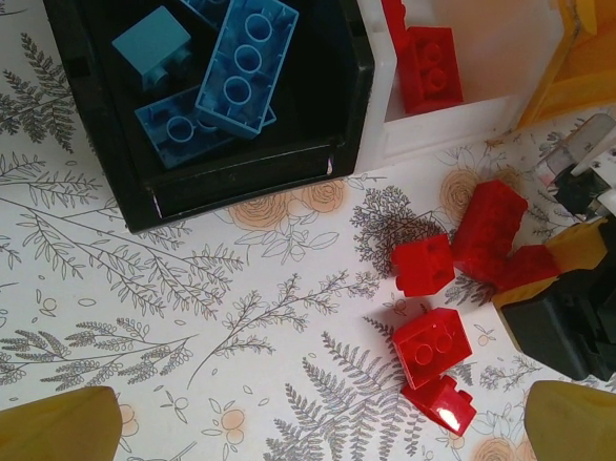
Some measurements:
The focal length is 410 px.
After flipping this image so top swaps with bottom, is the orange bin located at (595, 53) on the right or left?
Right

If someone blew on the red block located at (430, 68) from the side facing away from the middle of the photo, which way would it drift in the image, right or left?
Left

Would a leftward sideways sweep of the gripper, in the camera's view, be the direction that could clip the red block located at (430, 68)?
No

